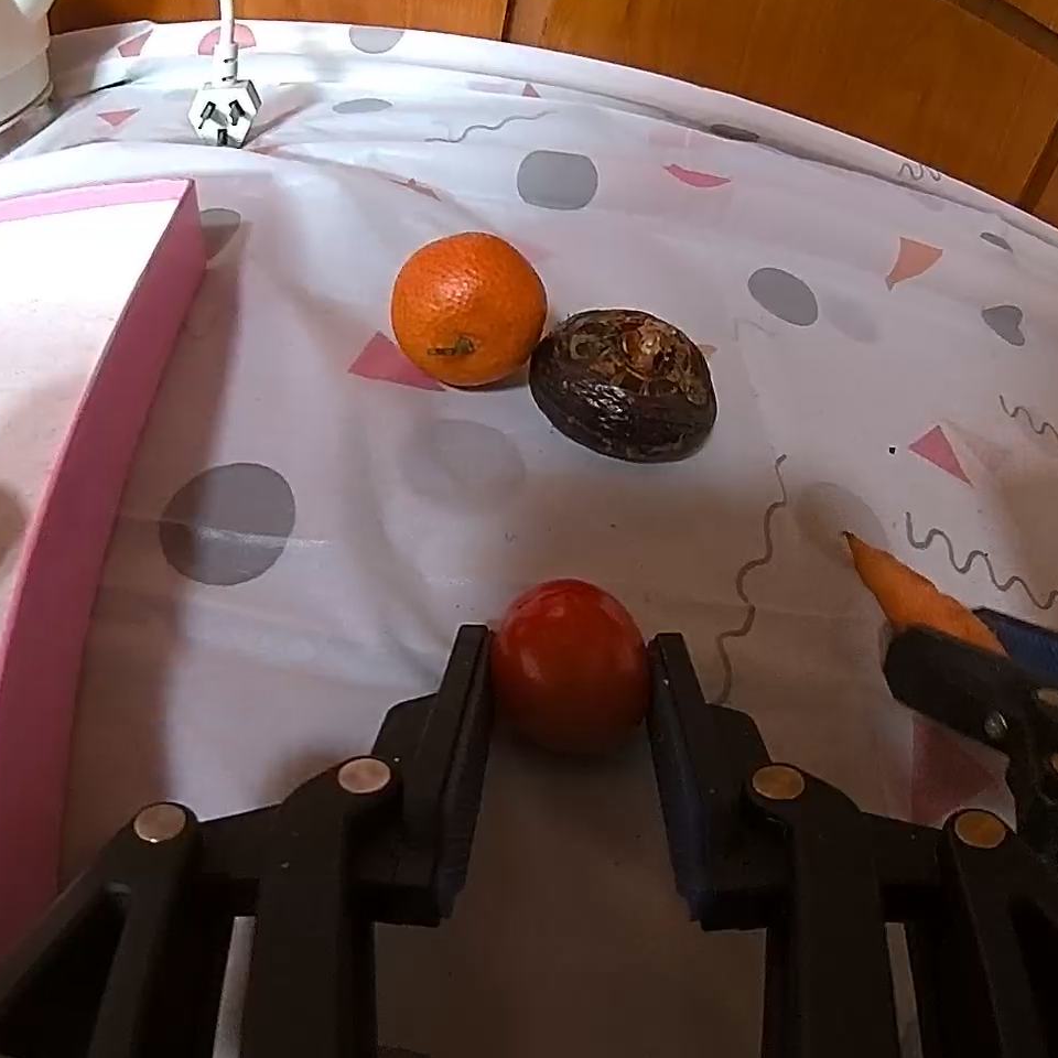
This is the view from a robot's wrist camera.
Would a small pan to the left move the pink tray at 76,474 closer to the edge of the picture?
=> no
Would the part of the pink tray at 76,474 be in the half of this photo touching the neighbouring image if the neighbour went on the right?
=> no
